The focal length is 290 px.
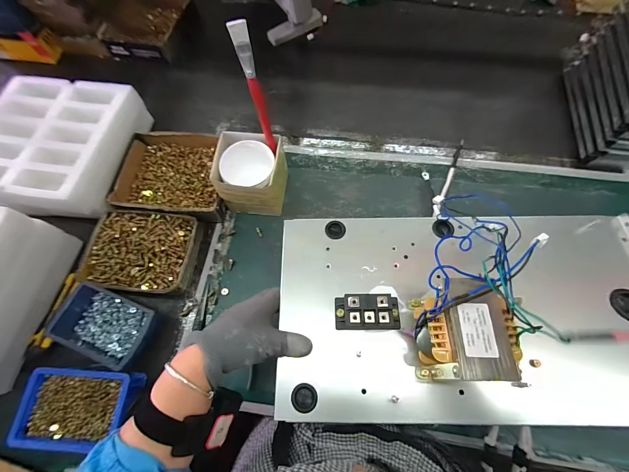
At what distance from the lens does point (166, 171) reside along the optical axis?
1.989 ft

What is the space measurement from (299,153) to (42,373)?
21.97 inches

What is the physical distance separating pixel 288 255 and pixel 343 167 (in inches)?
10.95

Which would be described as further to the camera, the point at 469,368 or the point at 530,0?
the point at 530,0

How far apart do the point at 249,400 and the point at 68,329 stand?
317 millimetres

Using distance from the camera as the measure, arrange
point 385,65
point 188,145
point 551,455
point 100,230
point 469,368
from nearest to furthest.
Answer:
point 469,368
point 551,455
point 100,230
point 188,145
point 385,65

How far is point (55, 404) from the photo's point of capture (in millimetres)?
423

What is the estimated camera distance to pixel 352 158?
0.614m

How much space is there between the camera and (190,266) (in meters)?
0.530

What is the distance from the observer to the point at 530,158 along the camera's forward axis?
0.608 meters

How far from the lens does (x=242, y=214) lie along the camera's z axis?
578mm

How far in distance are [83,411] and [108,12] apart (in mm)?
867

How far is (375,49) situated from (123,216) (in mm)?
690

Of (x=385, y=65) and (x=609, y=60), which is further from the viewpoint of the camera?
(x=385, y=65)

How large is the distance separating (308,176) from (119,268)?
38.2 centimetres

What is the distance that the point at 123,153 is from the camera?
0.563m

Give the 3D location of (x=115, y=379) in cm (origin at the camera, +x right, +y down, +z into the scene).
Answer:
(-28.9, 20.8, 42.4)

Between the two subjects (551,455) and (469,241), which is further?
(551,455)

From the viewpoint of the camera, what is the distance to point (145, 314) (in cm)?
49.3

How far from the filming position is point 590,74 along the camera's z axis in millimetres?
580

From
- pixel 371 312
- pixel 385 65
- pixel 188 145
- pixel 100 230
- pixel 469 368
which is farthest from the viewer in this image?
pixel 385 65

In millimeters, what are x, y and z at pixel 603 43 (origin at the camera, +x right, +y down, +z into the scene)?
(551, -368, 556)

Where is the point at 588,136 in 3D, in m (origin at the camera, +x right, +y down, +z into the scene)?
(0.530, -0.193, 0.565)
